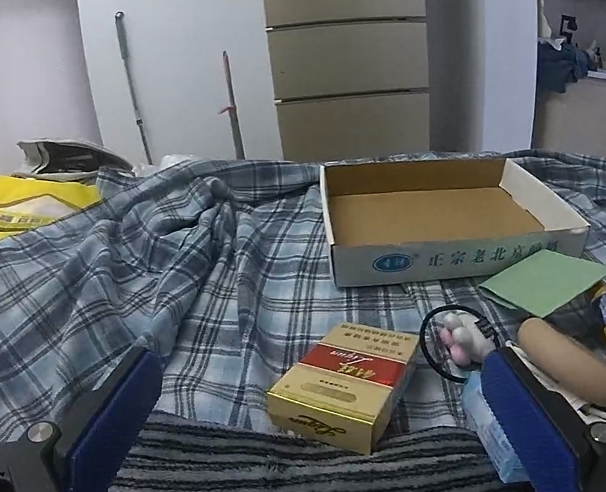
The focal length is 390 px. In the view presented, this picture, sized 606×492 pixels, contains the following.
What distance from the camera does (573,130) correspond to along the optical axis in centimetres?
129.1

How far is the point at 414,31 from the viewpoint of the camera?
1075mm

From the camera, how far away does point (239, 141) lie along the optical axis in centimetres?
144.9

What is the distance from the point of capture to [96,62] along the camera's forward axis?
151.3 centimetres

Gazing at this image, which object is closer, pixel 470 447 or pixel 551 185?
pixel 470 447

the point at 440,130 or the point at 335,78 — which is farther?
the point at 440,130

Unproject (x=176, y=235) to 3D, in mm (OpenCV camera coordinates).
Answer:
(-124, -10, 365)

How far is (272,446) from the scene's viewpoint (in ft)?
0.547

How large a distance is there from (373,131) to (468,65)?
0.539 m

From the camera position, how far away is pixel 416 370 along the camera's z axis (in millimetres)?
231

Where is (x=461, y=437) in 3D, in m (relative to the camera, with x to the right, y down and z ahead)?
(0.075, 0.093, 0.158)

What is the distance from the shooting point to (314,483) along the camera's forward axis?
134mm

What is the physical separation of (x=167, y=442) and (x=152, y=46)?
1.791m

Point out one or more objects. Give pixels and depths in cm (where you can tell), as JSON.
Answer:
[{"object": "empty cardboard tray", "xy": [453, 254], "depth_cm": 28.6}, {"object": "plaid cloth", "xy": [71, 291], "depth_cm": 28.7}, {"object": "yellow packet", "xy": [22, 209], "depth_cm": 39.1}, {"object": "paw hair tie", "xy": [461, 340]}]

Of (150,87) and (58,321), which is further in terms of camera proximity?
(150,87)

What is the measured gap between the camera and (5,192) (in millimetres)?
397

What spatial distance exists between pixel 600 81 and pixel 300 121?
1.285 metres

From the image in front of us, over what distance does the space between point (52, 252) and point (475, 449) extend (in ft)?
1.270
